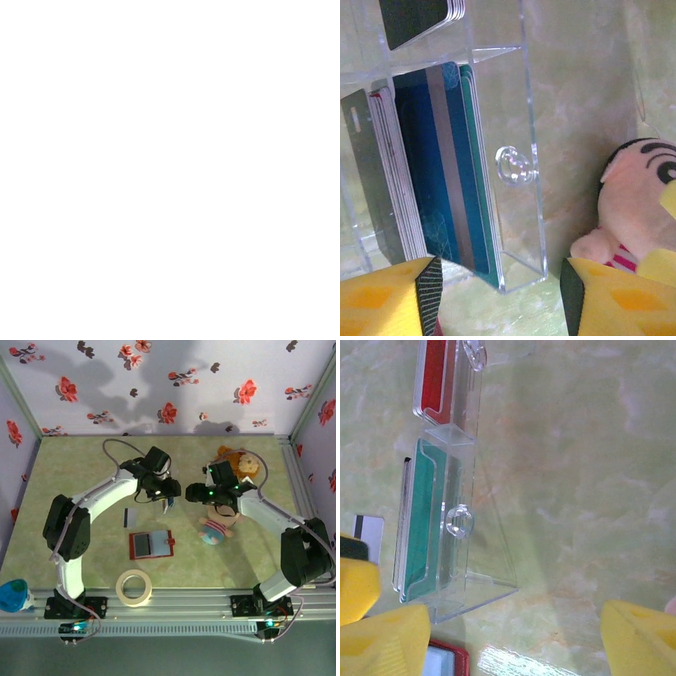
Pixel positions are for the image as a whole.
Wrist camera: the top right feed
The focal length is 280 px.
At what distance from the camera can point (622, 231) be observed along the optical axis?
216 millimetres

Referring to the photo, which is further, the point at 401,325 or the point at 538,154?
the point at 538,154

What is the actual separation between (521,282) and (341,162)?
0.585ft

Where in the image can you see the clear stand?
[515, 165]

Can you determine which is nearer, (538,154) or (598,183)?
(538,154)

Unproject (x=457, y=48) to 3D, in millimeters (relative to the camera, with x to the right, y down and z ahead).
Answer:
(-34, -81, 185)

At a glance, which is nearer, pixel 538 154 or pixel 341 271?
pixel 341 271

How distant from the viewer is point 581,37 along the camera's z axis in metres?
0.235

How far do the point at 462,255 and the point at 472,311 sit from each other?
5.22 inches

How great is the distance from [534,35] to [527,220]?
15.1 centimetres

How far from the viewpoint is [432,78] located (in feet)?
0.359

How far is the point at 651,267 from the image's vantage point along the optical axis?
4.00 inches

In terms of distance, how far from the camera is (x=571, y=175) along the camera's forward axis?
0.255 m

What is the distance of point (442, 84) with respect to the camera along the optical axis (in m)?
0.107

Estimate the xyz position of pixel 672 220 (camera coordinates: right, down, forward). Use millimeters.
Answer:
(118, 37, 201)

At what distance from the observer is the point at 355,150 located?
161 mm

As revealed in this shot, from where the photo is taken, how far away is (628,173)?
8.50 inches
